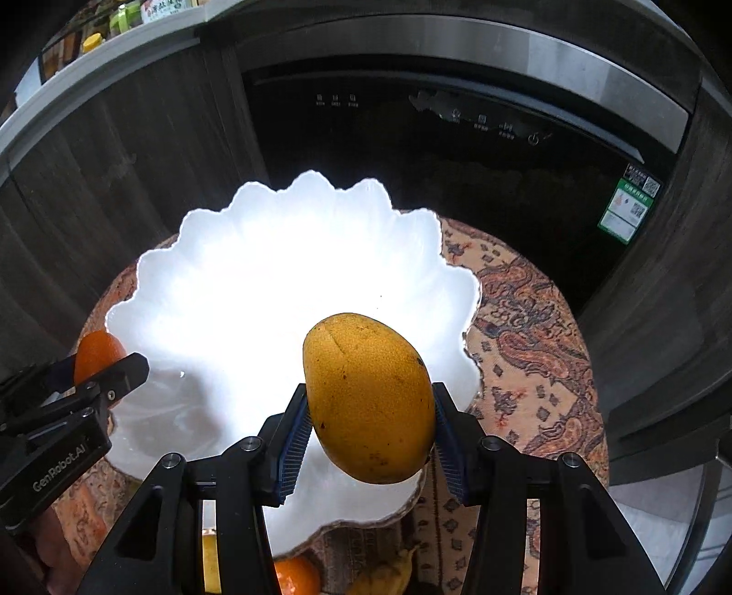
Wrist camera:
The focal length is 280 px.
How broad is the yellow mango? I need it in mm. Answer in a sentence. The span of the yellow mango from edge to edge is 46 mm.
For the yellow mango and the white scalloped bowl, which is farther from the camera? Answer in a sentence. Comparing the white scalloped bowl and the yellow mango, the more distant object is the white scalloped bowl.
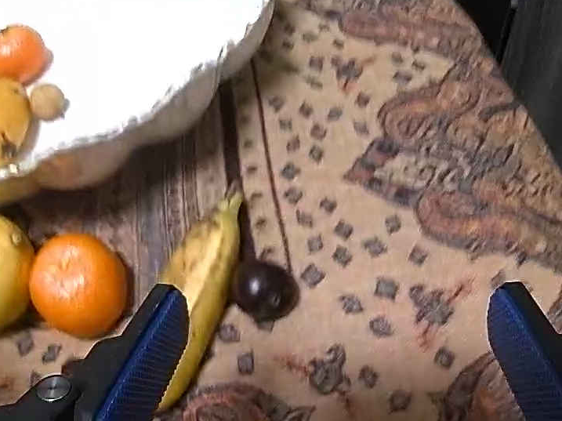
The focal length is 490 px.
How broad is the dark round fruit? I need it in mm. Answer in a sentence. The span of the dark round fruit from edge to edge is 28 mm.
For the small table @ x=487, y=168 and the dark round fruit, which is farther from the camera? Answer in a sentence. Comparing the dark round fruit and the small table, the more distant object is the small table.
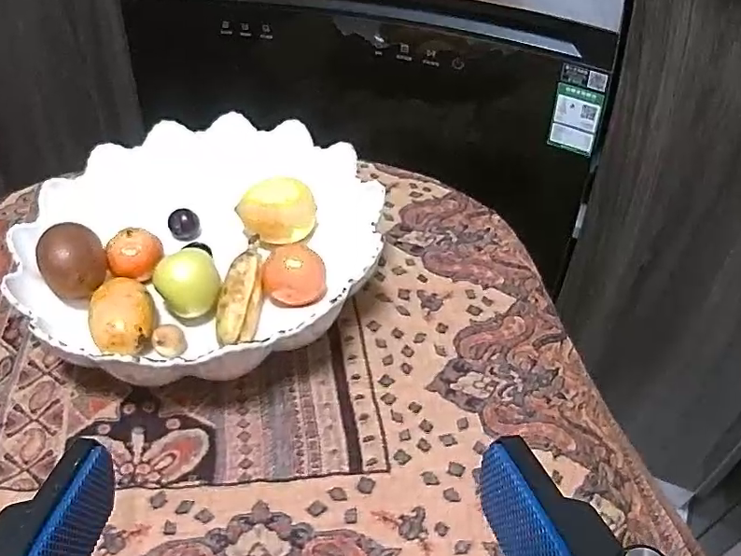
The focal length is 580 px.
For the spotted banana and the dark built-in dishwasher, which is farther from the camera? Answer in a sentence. Comparing the dark built-in dishwasher and the spotted banana, the more distant object is the dark built-in dishwasher.
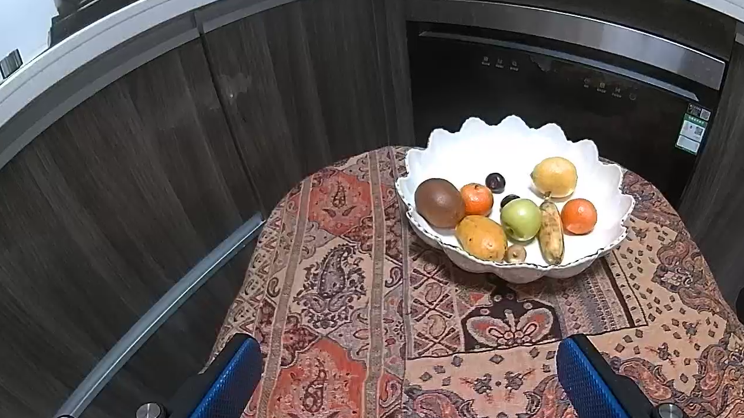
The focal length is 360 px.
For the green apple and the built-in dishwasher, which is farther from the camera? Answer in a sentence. Comparing the built-in dishwasher and the green apple, the more distant object is the built-in dishwasher.
